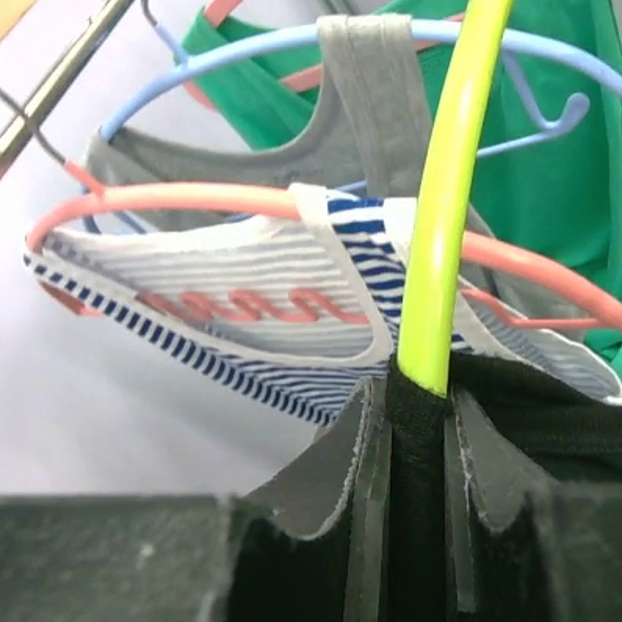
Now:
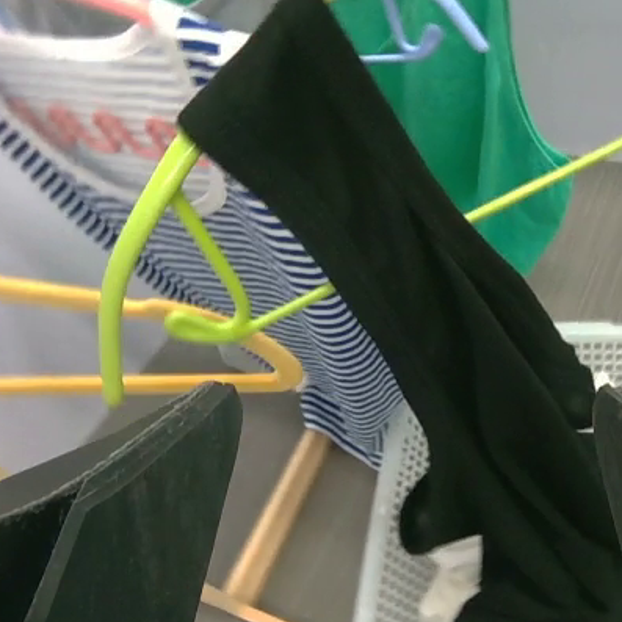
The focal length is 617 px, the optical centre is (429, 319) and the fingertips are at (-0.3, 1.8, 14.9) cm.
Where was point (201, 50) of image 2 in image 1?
[362, 231]
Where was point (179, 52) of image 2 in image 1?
[335, 235]
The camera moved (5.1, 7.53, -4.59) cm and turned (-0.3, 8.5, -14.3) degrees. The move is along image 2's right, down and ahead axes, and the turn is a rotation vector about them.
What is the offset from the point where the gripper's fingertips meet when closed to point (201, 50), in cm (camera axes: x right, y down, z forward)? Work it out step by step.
Match in image 1: (362, 231)
Lens distortion: small
Corrected for the turn = (362, 231) rotated by (0.3, -8.5, 14.3) degrees = (293, 200)
Parallax in y = 200 - 50 = 150 px
Pixels from centre = 200 - 319 = -119 px
Depth = (focal length * move down - pixels from centre * move ahead) / parallax = (617 * 7.53 - (-119) * (-4.59)) / 150 = (4646.01 - 546.21) / 150 = 4099.8 / 150 = 27.3 cm
Right of the camera = (x - centre x) * depth / focal length = (201 - 429) * 27.3 / 617 = -10.1 cm
Down from the camera = (y - centre y) * depth / focal length = (50 - 319) * 27.3 / 617 = -11.9 cm
From the fingertips = (right, down, depth) - fingertips = (-10.1, -11.9, 27.3) - (-0.3, 1.8, 14.9) = (-9.8, -13.7, 12.4) cm
Between the fingers? no
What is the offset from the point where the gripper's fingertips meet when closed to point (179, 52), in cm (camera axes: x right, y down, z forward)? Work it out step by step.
Match in image 1: (335, 235)
Lens distortion: small
Corrected for the turn = (335, 235) rotated by (0.3, -8.5, 14.3) degrees = (265, 196)
Parallax in y = 196 - 52 = 144 px
Pixels from centre = 196 - 319 = -123 px
Depth = (focal length * move down - pixels from centre * move ahead) / parallax = (617 * 7.53 - (-123) * (-4.59)) / 144 = (4646.01 - 564.57) / 144 = 4081.44 / 144 = 28.3 cm
Right of the camera ~ -11.6 cm
Down from the camera ~ -12.4 cm
From the fingertips = (right, down, depth) - fingertips = (-11.6, -12.4, 28.3) - (-0.3, 1.8, 14.9) = (-11.3, -14.2, 13.4) cm
Between the fingers? no
